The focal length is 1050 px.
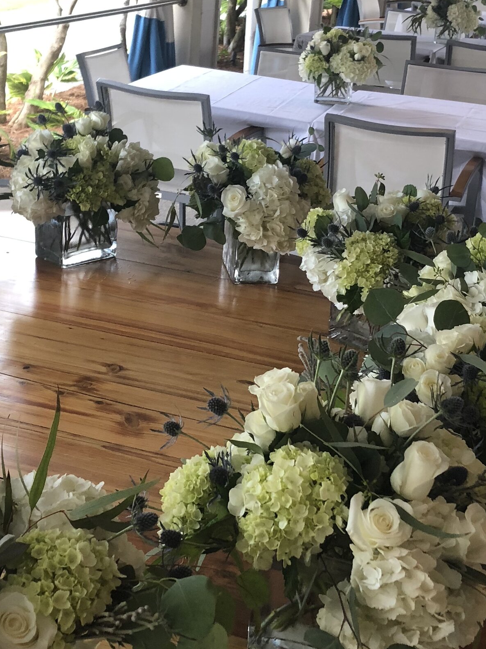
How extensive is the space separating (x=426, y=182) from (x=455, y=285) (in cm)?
216

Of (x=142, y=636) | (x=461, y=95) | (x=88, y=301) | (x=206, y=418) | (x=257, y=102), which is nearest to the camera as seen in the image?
(x=142, y=636)

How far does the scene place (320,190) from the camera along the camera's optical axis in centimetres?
214

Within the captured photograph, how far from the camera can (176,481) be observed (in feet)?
3.44

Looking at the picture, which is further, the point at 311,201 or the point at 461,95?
the point at 461,95

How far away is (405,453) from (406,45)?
16.3 ft

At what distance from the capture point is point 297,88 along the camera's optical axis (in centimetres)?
479

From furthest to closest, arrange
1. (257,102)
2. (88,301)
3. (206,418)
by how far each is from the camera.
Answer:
(257,102) > (88,301) > (206,418)

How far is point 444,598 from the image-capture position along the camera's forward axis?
0.97 metres

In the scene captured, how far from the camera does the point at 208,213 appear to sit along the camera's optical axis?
2119 mm

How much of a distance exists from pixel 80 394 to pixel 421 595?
842 mm

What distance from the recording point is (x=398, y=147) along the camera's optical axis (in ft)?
12.0

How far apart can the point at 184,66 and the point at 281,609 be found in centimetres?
433

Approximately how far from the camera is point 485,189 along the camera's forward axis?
4187 millimetres

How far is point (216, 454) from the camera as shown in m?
1.07

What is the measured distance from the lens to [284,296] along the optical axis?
214 cm

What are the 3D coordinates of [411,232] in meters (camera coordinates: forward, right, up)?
(1.83, 0.29, 0.16)

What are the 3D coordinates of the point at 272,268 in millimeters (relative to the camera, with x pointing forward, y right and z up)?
(2188, 61, 118)

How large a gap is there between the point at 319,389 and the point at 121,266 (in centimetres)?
116

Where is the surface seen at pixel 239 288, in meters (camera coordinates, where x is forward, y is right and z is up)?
(2.16, -0.01, 0.07)

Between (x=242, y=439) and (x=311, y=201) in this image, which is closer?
(x=242, y=439)

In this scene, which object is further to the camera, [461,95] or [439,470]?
[461,95]

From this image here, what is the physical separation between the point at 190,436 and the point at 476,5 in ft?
19.0
